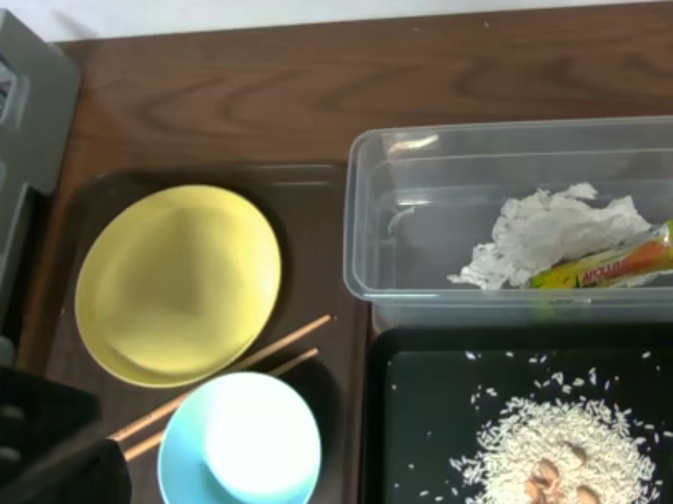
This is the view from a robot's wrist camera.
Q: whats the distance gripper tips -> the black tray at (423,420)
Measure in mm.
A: 336mm
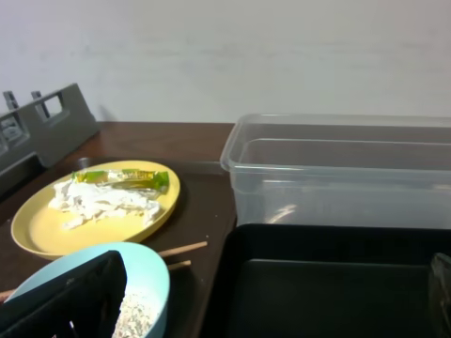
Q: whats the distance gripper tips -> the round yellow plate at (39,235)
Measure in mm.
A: 365mm
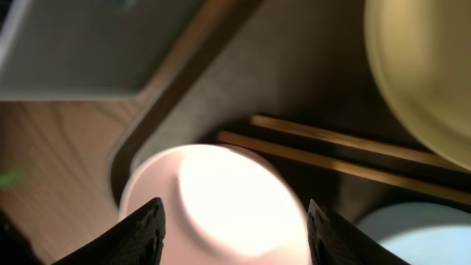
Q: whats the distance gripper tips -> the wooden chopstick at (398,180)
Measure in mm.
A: 125mm
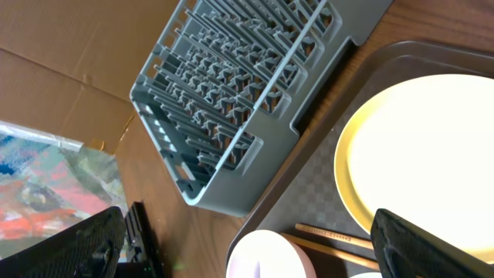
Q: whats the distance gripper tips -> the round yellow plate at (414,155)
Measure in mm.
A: 252mm
